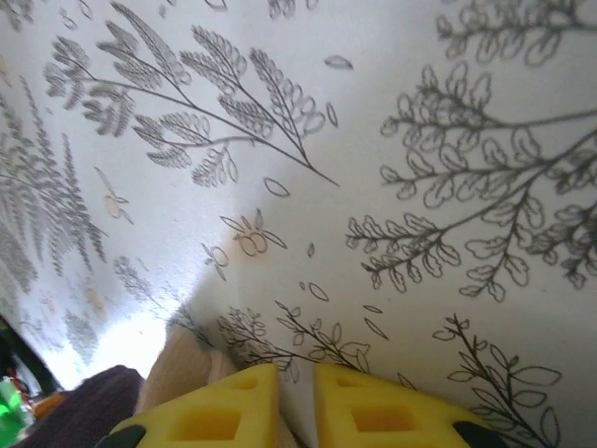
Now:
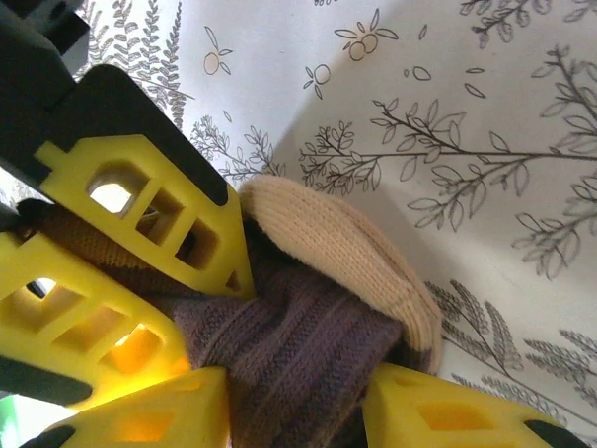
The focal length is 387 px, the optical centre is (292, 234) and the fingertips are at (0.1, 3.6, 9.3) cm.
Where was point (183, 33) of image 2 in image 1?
[76, 167]
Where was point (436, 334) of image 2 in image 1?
out of view
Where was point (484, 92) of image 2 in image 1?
[385, 333]
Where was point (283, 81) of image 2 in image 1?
[184, 250]
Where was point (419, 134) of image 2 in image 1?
[328, 349]
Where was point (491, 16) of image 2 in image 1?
[381, 259]
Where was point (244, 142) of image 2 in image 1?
[165, 294]
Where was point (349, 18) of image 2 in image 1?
[232, 209]
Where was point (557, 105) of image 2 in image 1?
[463, 373]
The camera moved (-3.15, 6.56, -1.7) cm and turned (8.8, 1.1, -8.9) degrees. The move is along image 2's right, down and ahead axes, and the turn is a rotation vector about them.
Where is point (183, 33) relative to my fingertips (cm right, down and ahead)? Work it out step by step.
Match in image 1: (76, 167)
Lens distortion: small
Corrected for the turn = (76, 167) rotated by (-8.8, -1.1, 8.9) degrees = (79, 194)
Disparity in y = 194 - 33 = 161 px
Pixels from centre = 194 - 234 = -40 px
Depth = (focal length * move down - pixels from centre * move ahead) / disparity = (387 * 6.56 - (-40) * (-1.7)) / 161 = (2538.72 - 68) / 161 = 2470.72 / 161 = 15.3 cm
Right of the camera ≈ -4.4 cm
Down from the camera ≈ -8.1 cm
From the fingertips = (right, down, depth) - fingertips = (-4.4, -8.1, 15.3) - (0.1, 3.6, 9.3) = (-4.5, -11.7, 6.0) cm
Would the fingertips close on that exact spot? no
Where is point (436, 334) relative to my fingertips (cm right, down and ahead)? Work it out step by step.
Match in image 1: out of view, so can't triangulate
Depth ≈ 9.0 cm
Right of the camera = (x - centre x) * depth / focal length = (436 - 292) * 9.0 / 387 = 3.3 cm
Down from the camera = (y - centre y) * depth / focal length = (334 - 234) * 9.0 / 387 = 2.3 cm
From the fingertips = (right, down, depth) - fingertips = (3.3, 2.3, 9.0) - (0.1, 3.6, 9.3) = (3.2, -1.3, -0.3) cm
Would the fingertips close on that exact spot? maybe
